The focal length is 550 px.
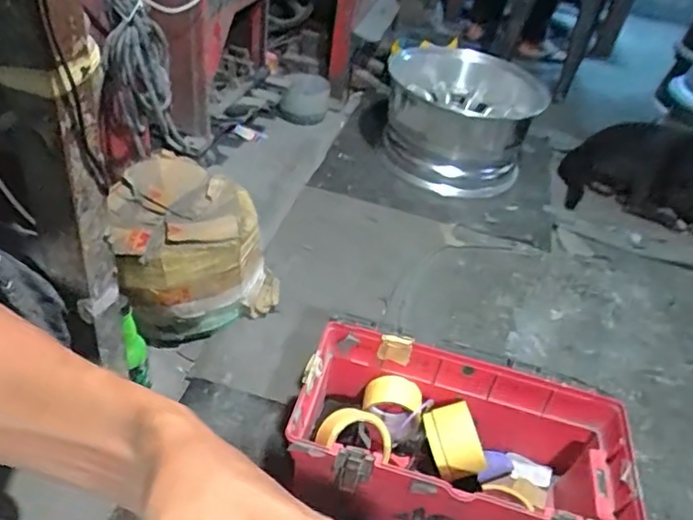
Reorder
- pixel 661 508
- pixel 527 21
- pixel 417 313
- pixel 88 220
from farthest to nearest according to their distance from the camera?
1. pixel 527 21
2. pixel 417 313
3. pixel 661 508
4. pixel 88 220

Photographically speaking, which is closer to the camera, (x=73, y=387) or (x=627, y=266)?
(x=73, y=387)

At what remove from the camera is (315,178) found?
1.453 metres

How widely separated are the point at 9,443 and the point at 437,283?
905 millimetres

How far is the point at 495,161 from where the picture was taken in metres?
1.326

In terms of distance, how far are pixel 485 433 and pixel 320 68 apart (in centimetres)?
145.5

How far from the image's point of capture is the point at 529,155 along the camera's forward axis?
1.574 meters

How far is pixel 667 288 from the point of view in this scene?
118.6 cm

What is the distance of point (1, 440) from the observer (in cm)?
28.2

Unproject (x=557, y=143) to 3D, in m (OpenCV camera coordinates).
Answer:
(0.646, -0.356, 1.671)

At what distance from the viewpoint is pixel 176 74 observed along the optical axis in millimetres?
1211

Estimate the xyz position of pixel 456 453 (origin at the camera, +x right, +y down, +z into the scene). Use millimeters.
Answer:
(145, 256, 721)

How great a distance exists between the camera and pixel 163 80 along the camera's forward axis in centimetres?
101.4

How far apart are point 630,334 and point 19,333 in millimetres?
1071

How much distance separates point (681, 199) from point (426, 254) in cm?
67.3

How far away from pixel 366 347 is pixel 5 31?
554mm

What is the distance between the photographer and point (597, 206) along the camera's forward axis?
1.397 metres

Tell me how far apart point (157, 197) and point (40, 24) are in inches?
20.44

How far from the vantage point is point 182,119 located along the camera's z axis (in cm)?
127.5

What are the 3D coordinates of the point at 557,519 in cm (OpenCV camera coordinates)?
(23.5, 28.9, 60.7)

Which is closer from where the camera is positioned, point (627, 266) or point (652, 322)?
point (652, 322)

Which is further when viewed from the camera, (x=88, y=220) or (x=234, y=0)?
(x=234, y=0)

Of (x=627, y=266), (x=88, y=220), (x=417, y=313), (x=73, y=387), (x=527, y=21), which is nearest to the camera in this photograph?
(x=73, y=387)
